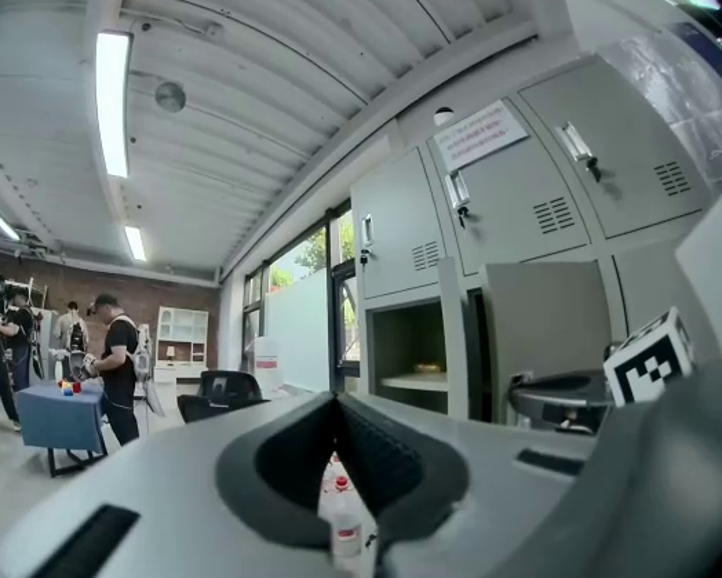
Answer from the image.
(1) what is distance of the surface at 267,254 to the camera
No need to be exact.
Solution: About 3.0 m.
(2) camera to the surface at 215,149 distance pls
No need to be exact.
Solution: About 1.4 m.
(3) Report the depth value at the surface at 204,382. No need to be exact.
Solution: About 0.8 m.
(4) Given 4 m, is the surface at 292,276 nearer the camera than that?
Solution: Yes.
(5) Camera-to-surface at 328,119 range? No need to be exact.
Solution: About 1.4 m.
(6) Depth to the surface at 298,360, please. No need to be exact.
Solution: About 2.2 m.
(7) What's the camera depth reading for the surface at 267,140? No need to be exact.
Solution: About 1.4 m.
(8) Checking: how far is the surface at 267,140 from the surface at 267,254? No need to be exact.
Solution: About 1.8 m.
